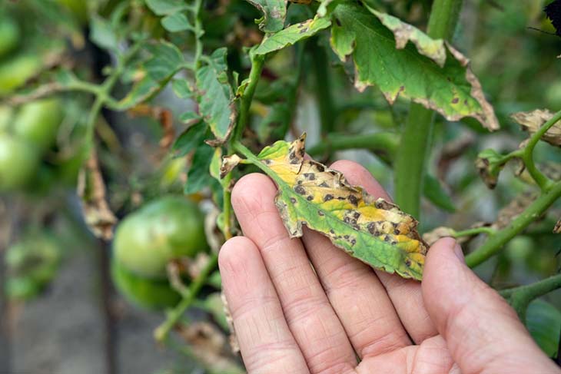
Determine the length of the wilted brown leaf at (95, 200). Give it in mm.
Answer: Estimated 42 mm.
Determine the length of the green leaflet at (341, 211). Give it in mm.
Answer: Estimated 80 mm.
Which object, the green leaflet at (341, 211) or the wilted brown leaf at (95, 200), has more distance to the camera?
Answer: The wilted brown leaf is further away.
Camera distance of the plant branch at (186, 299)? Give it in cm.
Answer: The depth is 47 cm.
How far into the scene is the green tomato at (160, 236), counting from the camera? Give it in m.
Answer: 0.49 m or so.
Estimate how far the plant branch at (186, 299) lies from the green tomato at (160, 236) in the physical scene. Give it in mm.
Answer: My estimate is 44 mm.
